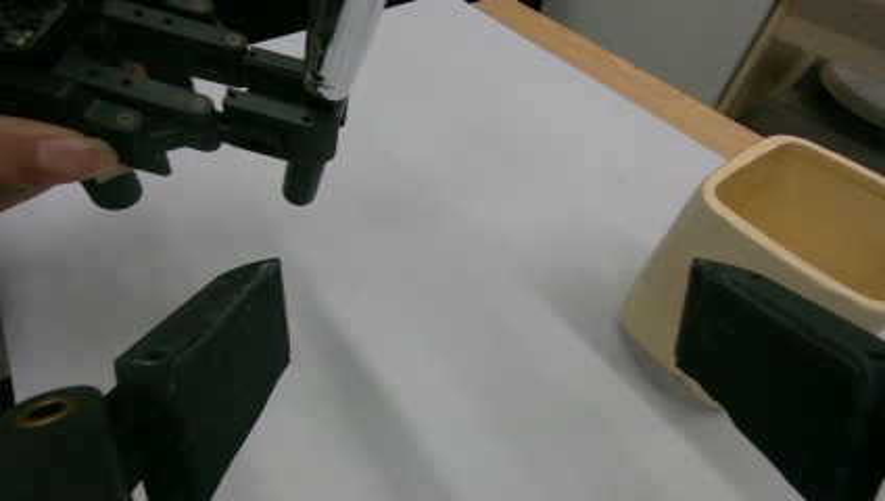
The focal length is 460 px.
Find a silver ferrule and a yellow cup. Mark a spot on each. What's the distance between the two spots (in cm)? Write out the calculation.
Silver ferrule: at (343, 26), depth ~ 13.5 cm
Yellow cup: at (781, 216), depth ~ 23.7 cm
Difference in the image plane ~ 21.4 cm
Depth difference = 23.7 - 13.5 = 10.2 cm
Distance = sqrt(difference in the image plane**2 + depth difference**2) = sqrt(21.4**2 + 10.2**2) = 23.7 cm
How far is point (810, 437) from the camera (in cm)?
6.5
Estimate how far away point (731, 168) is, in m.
0.20
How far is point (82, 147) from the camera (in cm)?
14.2
